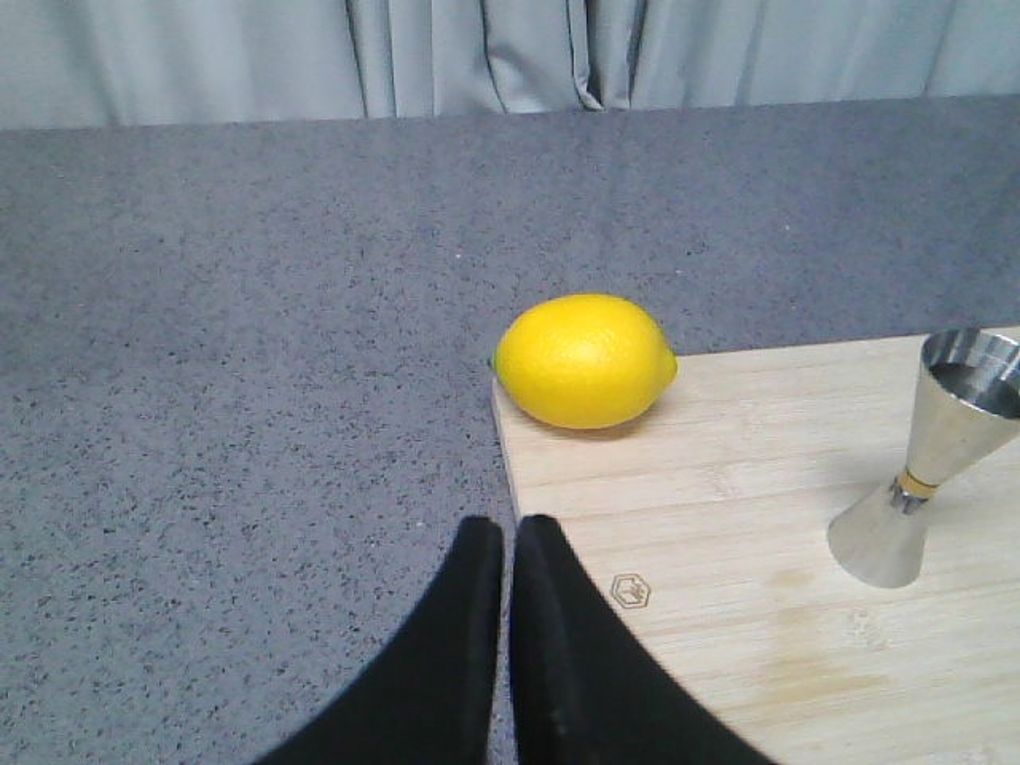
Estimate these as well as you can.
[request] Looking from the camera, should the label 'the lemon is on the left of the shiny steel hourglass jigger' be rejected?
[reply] no
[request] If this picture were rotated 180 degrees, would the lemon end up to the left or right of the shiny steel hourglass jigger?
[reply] right
